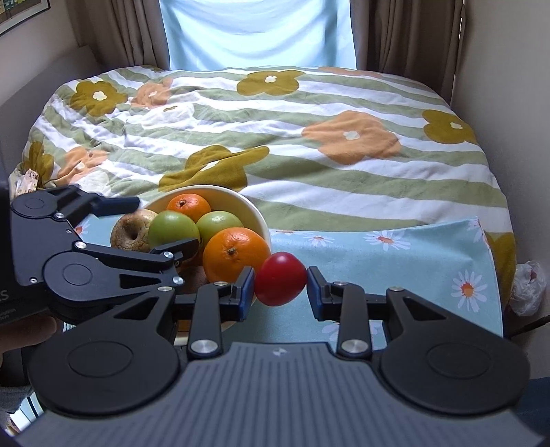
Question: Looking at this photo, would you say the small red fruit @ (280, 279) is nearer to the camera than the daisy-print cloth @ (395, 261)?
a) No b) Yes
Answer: b

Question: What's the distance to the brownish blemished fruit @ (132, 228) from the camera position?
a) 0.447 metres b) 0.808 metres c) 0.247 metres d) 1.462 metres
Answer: c

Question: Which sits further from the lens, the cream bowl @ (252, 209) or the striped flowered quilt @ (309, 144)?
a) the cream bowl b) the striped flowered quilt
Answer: b

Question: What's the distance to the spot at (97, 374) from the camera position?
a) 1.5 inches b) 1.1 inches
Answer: a

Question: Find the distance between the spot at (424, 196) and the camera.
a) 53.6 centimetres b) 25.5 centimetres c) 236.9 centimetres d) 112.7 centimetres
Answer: a

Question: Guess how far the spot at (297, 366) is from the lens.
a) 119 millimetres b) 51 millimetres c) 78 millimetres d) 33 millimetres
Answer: b

